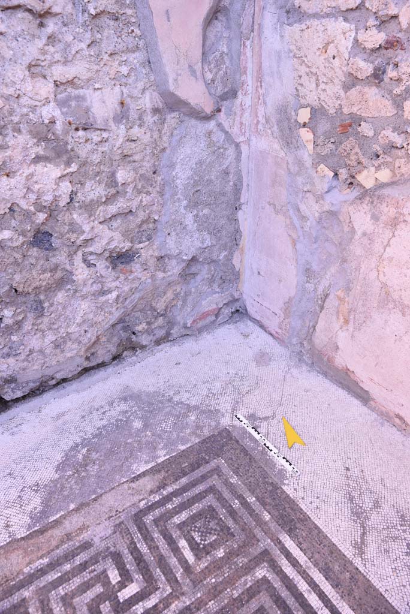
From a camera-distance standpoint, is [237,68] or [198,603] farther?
[237,68]

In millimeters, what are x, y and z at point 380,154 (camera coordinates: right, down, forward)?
(486, -423, 1265)

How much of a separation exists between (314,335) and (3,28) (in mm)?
1324

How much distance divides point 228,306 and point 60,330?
73 centimetres

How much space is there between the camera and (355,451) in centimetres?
143

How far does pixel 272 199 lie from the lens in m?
1.62

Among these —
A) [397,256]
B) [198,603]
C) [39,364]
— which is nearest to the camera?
[198,603]

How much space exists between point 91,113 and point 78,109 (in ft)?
0.12

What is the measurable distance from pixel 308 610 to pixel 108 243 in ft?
3.82

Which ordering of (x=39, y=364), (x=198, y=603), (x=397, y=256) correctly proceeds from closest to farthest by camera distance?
1. (x=198, y=603)
2. (x=397, y=256)
3. (x=39, y=364)

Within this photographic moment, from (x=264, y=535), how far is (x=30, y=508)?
663mm

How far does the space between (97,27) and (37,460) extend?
1.26m

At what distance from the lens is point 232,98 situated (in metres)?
1.54

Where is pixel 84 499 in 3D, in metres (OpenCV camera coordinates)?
(-0.35, 0.56, 1.32)

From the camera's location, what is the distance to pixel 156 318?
1.77 metres

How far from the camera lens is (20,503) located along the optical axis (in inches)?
51.7

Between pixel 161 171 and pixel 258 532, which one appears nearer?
pixel 258 532

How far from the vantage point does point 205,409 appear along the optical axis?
5.16 ft

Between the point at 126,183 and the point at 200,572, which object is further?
the point at 126,183

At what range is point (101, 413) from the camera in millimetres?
1566

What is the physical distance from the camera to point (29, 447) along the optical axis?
57.6 inches

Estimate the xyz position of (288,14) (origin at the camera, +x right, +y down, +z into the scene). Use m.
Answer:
(0.24, -0.85, 1.33)

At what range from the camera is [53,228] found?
1.37 meters
